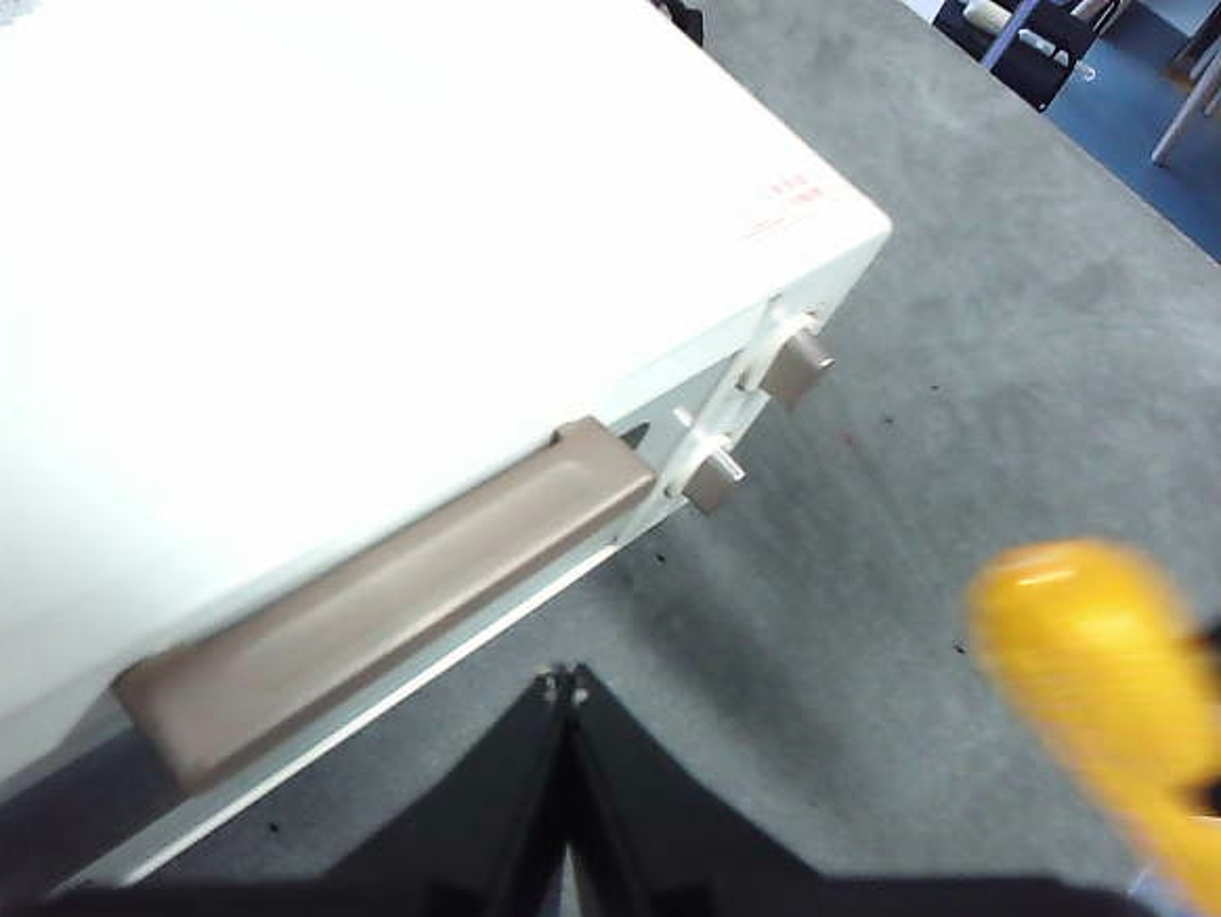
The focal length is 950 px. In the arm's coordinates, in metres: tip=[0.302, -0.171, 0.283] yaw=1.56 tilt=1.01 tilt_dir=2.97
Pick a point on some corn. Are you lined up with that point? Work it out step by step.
Corn: pixel (1117, 693)
Where the gripper would land, going straight down: (485, 874)
Offset right in the picture ≈ 0.150 m
Offset up in the picture ≈ 0.050 m
Picture right, in the arm's axes = (cos(yaw), sin(yaw)) = (cos(1.56), sin(1.56)) = (0.011, 1.000)
Picture up, in the arm's axes = (-sin(yaw), cos(yaw)) = (-1.000, 0.011)
Move = offset right × picture right + offset up × picture up = 0.150 × (0.011, 1.000) + 0.050 × (-1.000, 0.011) = (-0.048, 0.151) m
New position = tip + move = (0.302, -0.171) + (-0.048, 0.151) = (0.254, -0.020) m
Length of the move = √((-0.048)² + 0.151²) = 0.158 m
Lined up (within 0.02 m)? 0.158 ≥ 0.02, so no
